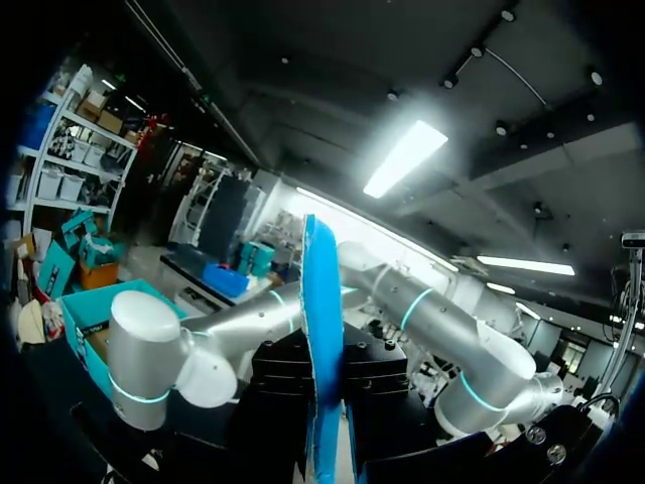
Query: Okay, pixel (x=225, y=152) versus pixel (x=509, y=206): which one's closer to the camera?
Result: pixel (x=509, y=206)
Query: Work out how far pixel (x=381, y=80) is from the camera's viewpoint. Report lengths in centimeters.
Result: approx. 189cm
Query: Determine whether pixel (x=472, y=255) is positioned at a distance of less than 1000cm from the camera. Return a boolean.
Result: true
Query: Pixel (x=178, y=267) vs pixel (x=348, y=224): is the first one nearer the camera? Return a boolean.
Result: true
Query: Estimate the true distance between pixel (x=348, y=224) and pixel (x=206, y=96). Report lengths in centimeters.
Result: approx. 514cm
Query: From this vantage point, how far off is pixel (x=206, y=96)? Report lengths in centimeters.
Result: approx. 241cm
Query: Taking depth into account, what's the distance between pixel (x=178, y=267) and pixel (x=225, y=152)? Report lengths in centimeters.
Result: approx. 463cm
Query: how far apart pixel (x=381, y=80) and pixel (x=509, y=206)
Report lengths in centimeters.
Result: approx. 268cm
